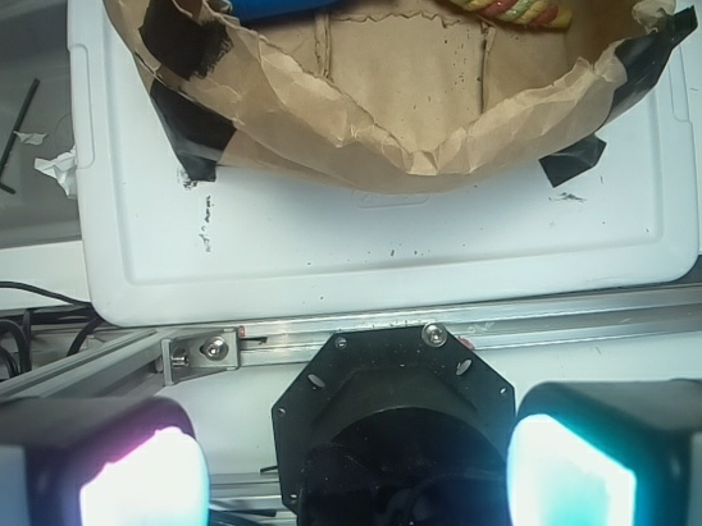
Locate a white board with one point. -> (375, 250)
